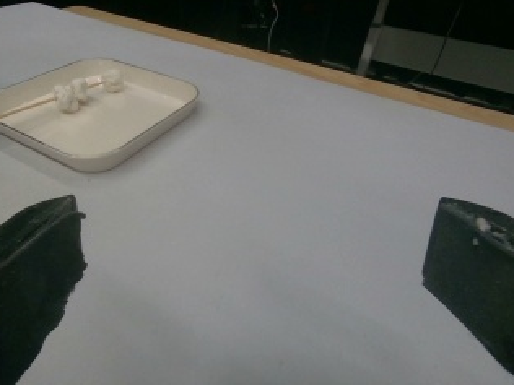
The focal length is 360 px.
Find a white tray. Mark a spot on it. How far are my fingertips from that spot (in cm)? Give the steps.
Where the fingertips would meet: at (243, 210), depth ~ 11.2 cm
White tray: at (90, 137), depth ~ 29.2 cm
Forward = object depth - fingertip depth = 29.2 - 11.2 = 18.0 cm
Right of the fingertips ~ -11.3 cm
Down from the fingertips ~ -5.0 cm
Total distance = sqrt(forward**2 + right**2 + down**2) = sqrt(18.0**2 + (-11.3)**2 + (-5.0)**2) = 21.8 cm
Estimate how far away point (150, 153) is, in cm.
28.2
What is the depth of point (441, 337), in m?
0.173
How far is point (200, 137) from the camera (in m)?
0.304
